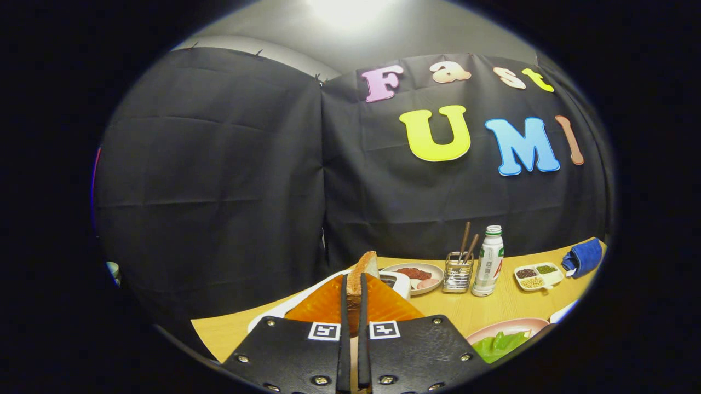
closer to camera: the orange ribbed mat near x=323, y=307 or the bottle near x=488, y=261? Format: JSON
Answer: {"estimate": "orange ribbed mat"}
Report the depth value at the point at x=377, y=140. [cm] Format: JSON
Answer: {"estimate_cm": 80.0}
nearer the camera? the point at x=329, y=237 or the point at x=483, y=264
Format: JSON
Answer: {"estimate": "point at x=483, y=264"}
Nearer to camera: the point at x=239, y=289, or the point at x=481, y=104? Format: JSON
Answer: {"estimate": "point at x=239, y=289"}
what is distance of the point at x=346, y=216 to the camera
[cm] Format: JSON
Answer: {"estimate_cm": 85.6}
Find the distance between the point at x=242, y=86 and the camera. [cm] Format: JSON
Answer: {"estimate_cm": 48.9}
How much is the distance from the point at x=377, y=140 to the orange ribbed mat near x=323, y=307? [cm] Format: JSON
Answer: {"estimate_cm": 82.8}
